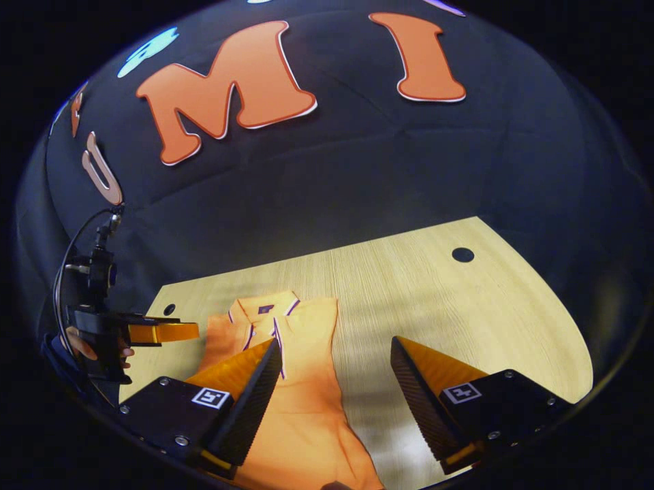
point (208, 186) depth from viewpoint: 41.8 centimetres.
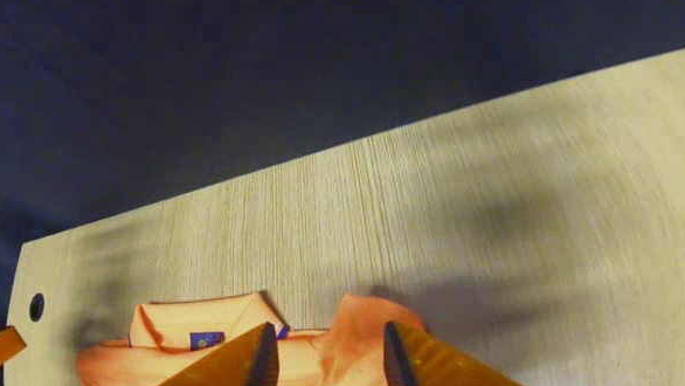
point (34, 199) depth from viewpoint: 34.7 centimetres.
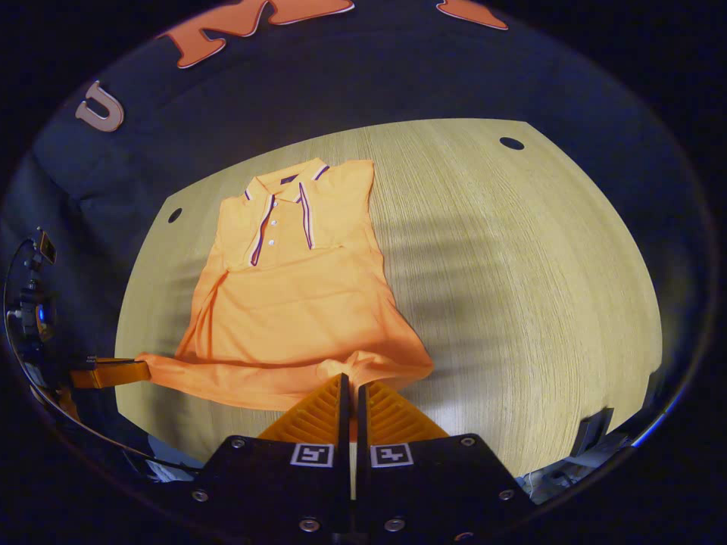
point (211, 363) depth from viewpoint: 24.2 centimetres.
